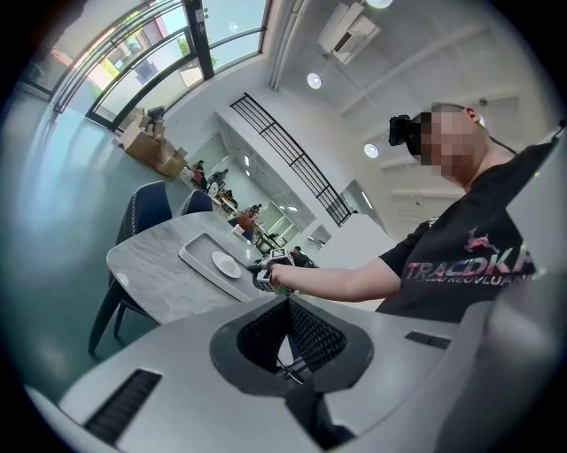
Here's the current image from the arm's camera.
How far does the camera sit from the surface at (232, 171) (feet)? Answer in JSON.
=> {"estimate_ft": 18.9}
How far would I have to move to get from the surface at (322, 184) to the surface at (340, 187) in a straight line (feet)? Answer in JSON.
=> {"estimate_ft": 2.4}
how far away is the surface at (358, 225) from the camera in this shot
Measure in feet. Answer in JSON.
=> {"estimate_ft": 13.1}
From the camera, how far is the surface at (322, 184) (feet)? Answer in JSON.
=> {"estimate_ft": 15.4}
camera to the surface at (343, 132) distance pls
Measure in feet. Answer in JSON.
=> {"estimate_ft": 13.8}
distance the surface at (343, 132) and the surface at (358, 225)
Measure in feet. Answer in JSON.
=> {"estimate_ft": 11.6}
